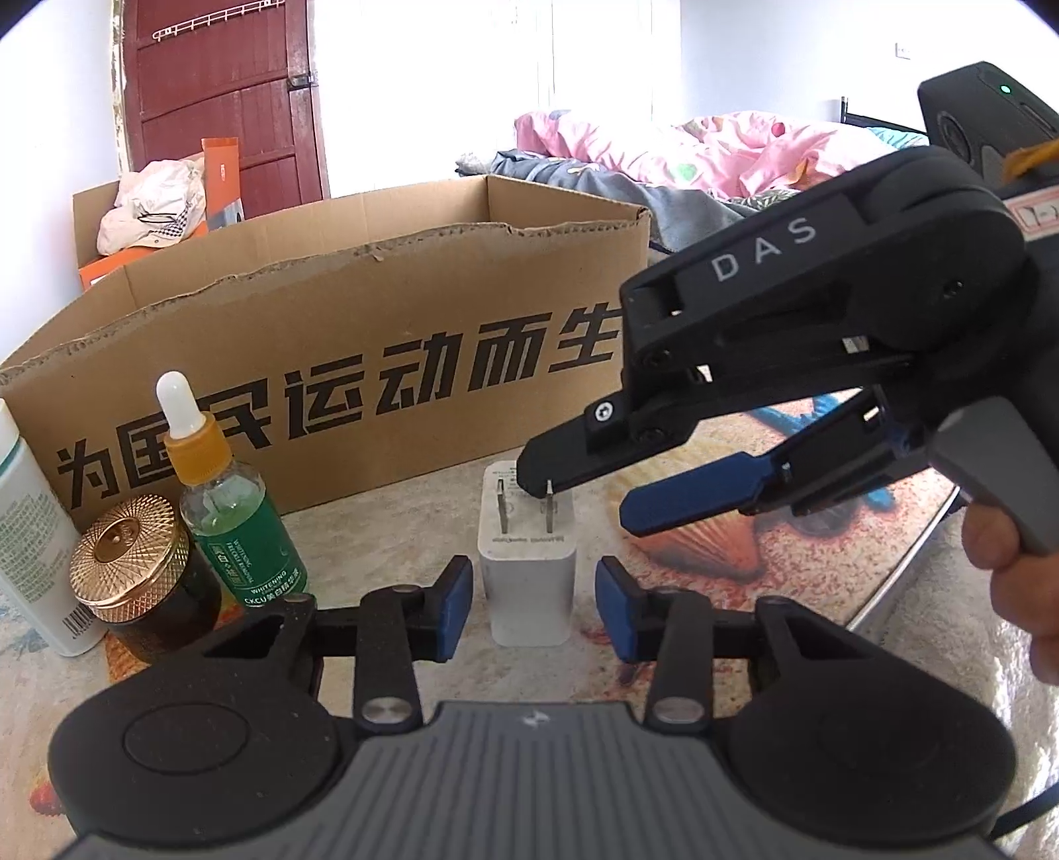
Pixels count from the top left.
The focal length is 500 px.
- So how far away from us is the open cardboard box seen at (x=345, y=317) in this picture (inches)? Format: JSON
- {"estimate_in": 6.6}
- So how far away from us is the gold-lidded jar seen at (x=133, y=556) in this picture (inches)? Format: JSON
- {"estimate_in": 5.1}
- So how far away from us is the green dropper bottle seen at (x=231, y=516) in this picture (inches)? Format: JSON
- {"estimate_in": 5.3}
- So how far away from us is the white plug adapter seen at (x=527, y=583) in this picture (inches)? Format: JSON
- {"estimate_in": 4.9}
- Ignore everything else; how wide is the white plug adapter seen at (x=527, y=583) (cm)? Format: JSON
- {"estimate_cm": 2.4}
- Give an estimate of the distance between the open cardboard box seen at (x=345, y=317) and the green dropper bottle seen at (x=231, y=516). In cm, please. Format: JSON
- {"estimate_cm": 8.2}
